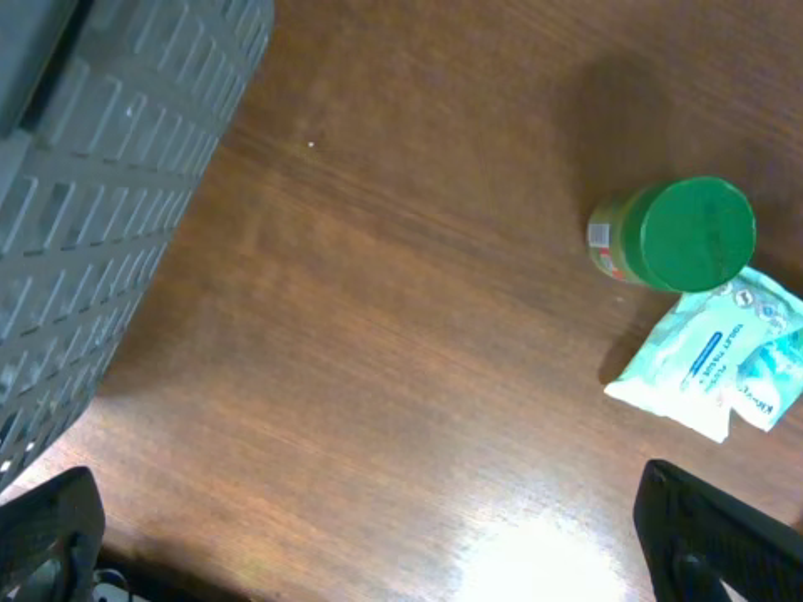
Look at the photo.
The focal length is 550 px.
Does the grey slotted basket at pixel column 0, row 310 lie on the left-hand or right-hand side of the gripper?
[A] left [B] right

A

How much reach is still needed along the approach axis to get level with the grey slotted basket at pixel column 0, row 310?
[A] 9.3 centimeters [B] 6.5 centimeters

A

